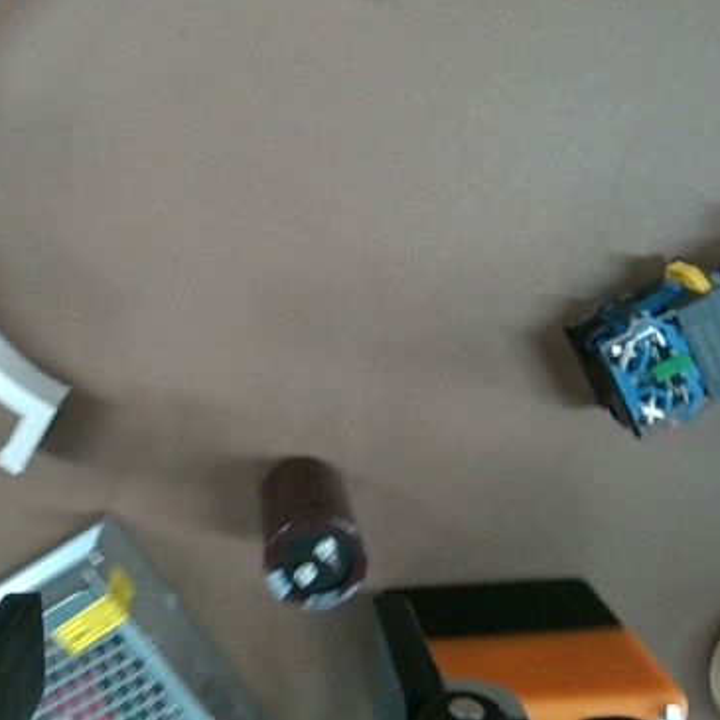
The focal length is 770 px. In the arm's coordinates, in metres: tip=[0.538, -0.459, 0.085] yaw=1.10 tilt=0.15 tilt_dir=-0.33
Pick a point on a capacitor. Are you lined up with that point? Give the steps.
Capacitor: at (314, 545)
Where the gripper would land: (215, 487)
Gap right in the picture: about 0.028 m
Gap up in the picture: about 0.003 m
Picture right, in the arm's axes = (cos(yaw), sin(yaw)) = (cos(1.10), sin(1.10)) = (0.454, 0.891)
Picture up, in the arm's axes = (-sin(yaw), cos(yaw)) = (-0.891, 0.454)
Move = gap right * picture right + gap up * picture up = 0.028 * (0.454, 0.891) + 0.003 * (-0.891, 0.454) = (0.010, 0.026) m
New position = tip + move = (0.538, -0.459) + (0.010, 0.026) = (0.548, -0.433) m
Distance to move = sqrt(0.010^2 + 0.026^2) = 0.028 m
Lined up (within 0.02 m)? 0.028 >= 0.02, so no
